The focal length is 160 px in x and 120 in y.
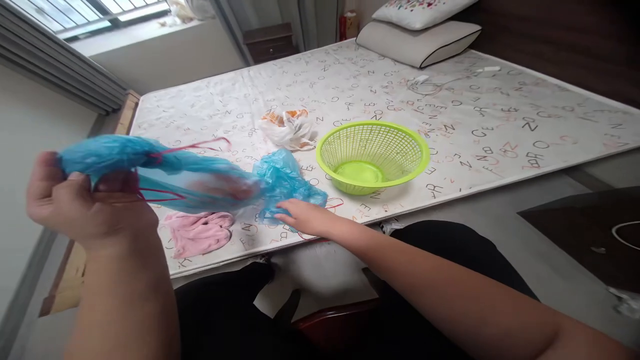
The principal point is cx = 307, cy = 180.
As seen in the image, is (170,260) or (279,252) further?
(279,252)

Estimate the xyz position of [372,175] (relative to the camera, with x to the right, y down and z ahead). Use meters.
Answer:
(0.238, -0.025, 0.567)

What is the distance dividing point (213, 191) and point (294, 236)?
0.30m

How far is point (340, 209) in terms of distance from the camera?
20.72 inches

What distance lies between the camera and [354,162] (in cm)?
60.0

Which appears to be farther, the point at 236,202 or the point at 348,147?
the point at 348,147

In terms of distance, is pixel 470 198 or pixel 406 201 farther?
pixel 470 198

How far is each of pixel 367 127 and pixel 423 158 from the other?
0.602 feet

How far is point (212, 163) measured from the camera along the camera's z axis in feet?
1.27

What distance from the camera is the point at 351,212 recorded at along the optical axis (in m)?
0.51

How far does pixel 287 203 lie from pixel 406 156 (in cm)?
36.4

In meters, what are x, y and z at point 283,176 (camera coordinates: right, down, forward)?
(-0.082, -0.018, 0.533)

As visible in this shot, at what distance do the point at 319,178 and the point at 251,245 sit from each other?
0.38 m

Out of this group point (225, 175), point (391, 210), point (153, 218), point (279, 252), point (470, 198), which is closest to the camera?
point (153, 218)

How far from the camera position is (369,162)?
57.2 cm

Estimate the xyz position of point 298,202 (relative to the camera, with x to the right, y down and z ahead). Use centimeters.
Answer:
(-1.9, 6.2, 33.6)

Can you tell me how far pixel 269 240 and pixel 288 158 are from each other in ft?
1.20

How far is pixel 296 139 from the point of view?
0.66 meters

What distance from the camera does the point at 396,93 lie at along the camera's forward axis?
2.495ft

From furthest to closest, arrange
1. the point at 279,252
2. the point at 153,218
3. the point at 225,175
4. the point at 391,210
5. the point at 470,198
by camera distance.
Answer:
1. the point at 470,198
2. the point at 279,252
3. the point at 391,210
4. the point at 225,175
5. the point at 153,218

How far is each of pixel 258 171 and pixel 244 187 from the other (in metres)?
0.14

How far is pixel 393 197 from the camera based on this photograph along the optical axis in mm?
521

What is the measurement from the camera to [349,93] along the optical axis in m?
0.81
